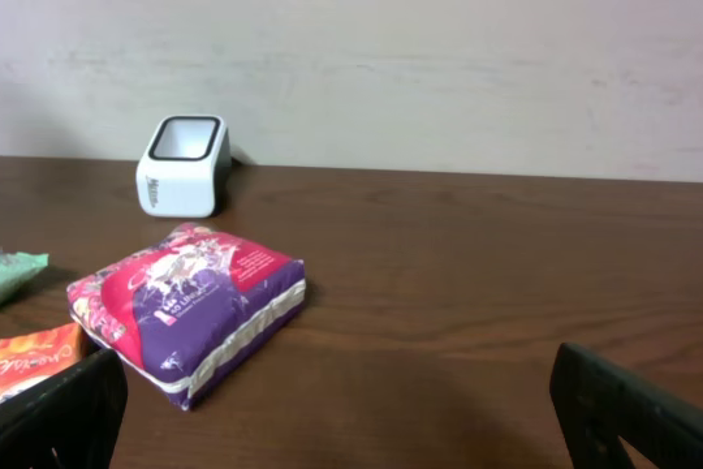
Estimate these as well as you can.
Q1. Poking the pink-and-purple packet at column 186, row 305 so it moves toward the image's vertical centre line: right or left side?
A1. left

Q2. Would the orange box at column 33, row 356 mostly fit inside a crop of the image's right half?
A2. no

